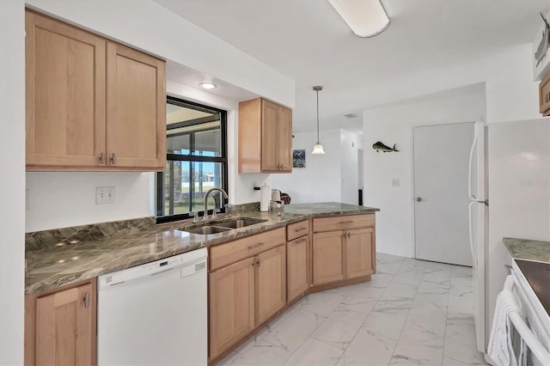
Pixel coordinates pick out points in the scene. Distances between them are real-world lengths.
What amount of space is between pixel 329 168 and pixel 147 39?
205 inches

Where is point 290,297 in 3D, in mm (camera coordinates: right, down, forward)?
(141, 1076, 2561)

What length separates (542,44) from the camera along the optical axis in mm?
2068

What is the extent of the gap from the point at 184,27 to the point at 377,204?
12.4 feet

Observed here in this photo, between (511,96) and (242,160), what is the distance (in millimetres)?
3125

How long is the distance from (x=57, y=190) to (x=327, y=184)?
5493 millimetres

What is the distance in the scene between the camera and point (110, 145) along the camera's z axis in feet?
5.27

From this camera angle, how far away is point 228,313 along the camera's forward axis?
189 centimetres

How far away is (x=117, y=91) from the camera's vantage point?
64.5 inches

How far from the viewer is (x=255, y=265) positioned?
7.00ft

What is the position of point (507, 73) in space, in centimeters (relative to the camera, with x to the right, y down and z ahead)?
(258, -122, 303)

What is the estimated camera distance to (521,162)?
1755mm

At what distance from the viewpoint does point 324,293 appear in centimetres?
302

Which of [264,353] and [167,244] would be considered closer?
[167,244]

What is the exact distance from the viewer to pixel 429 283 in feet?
10.7

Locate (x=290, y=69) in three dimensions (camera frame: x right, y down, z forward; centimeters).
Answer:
(16, -122, 293)

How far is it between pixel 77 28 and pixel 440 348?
3.16 meters

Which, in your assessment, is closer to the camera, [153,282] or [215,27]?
[153,282]

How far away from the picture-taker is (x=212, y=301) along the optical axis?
1.77 metres

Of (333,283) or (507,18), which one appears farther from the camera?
(333,283)

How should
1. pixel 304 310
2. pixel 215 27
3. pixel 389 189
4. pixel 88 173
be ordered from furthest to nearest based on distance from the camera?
pixel 389 189 → pixel 304 310 → pixel 215 27 → pixel 88 173

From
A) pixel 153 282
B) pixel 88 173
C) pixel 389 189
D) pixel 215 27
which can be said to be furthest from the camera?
pixel 389 189

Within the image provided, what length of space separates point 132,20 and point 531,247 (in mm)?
2770
